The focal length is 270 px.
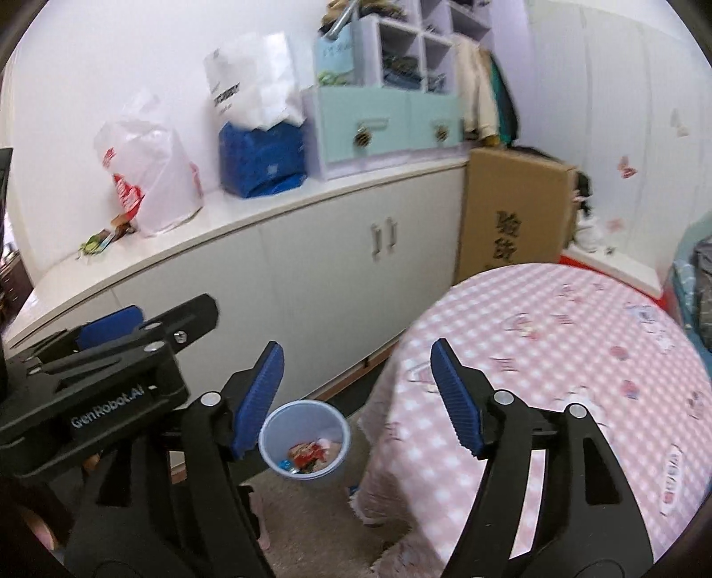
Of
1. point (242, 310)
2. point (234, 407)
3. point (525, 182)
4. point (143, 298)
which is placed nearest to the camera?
point (234, 407)

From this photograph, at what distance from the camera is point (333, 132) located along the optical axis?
73.5 centimetres

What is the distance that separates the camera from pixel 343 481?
70.9 centimetres

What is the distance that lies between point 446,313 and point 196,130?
0.99m

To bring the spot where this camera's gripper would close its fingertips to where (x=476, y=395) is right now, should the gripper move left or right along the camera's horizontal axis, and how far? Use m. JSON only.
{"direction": "right", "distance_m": 0.037}

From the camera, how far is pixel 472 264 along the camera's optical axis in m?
1.21

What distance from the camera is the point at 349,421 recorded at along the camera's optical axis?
92.4 cm

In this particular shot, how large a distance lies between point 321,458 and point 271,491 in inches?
8.89

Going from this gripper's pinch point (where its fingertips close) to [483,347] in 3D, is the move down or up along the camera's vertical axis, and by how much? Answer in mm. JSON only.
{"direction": "down", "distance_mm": 52}

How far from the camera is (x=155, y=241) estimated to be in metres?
0.52

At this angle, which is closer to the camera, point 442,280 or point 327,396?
point 327,396

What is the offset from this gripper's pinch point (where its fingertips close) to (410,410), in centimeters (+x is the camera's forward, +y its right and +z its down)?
(11.3, 5.0, 9.7)

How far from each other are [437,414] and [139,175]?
80.9 cm

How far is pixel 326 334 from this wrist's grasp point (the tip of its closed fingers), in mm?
785

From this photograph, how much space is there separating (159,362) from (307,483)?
0.93 m

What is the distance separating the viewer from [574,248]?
1.11m

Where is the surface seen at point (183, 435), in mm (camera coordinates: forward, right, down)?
(55, -48, 45)

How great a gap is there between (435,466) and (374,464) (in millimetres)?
77

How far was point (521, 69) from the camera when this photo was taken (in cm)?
103.2

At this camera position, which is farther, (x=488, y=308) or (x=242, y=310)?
(x=242, y=310)

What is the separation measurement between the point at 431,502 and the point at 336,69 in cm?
117.1

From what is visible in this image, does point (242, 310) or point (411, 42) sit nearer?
point (242, 310)

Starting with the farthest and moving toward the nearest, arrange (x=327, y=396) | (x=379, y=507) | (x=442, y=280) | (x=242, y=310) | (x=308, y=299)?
(x=442, y=280) → (x=327, y=396) → (x=308, y=299) → (x=242, y=310) → (x=379, y=507)

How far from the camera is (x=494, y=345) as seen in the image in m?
0.30

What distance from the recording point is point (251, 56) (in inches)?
20.90

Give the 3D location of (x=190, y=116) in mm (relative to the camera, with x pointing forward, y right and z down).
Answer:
(723, -595, -563)

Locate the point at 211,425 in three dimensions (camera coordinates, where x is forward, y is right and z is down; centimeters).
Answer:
(6.2, -4.2, 4.4)
